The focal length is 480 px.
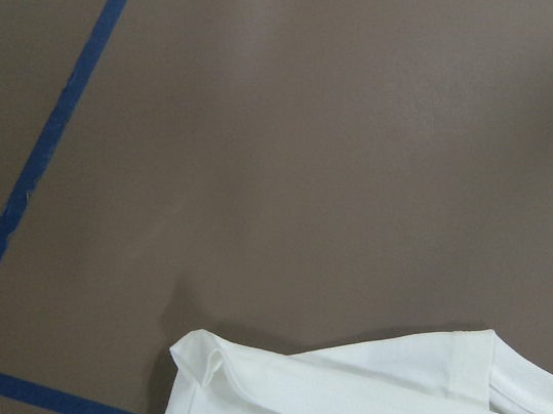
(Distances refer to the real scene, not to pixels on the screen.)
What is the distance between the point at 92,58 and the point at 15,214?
0.317ft

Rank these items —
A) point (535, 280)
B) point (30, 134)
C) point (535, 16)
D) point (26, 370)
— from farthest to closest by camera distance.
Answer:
point (535, 16) > point (535, 280) > point (30, 134) > point (26, 370)

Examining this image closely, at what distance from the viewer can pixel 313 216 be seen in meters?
0.284

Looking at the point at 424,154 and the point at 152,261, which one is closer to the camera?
the point at 152,261

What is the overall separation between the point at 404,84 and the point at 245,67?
106 millimetres

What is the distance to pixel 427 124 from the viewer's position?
1.032 ft

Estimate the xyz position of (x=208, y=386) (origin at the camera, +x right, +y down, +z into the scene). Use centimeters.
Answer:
(-3.5, 9.4, 24.7)

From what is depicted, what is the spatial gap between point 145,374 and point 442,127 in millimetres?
237

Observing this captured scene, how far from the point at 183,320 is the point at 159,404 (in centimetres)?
4.4

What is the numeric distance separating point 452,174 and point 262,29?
154mm

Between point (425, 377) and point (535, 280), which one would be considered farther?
point (535, 280)

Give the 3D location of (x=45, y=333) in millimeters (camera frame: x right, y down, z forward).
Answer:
(-116, 64, 240)

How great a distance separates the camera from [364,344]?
274 mm

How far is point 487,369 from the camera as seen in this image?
0.287 meters

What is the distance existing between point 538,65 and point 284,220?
0.739ft

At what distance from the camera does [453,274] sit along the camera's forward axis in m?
0.296

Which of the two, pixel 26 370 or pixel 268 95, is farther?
pixel 268 95

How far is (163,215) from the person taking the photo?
10.42 inches

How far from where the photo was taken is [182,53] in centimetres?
28.5

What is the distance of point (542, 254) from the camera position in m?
0.313

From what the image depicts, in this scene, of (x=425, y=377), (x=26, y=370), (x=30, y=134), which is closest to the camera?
(x=26, y=370)

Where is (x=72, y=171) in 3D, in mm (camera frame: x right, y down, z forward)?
(-110, -19, 258)

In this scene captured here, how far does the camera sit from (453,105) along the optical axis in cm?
32.2
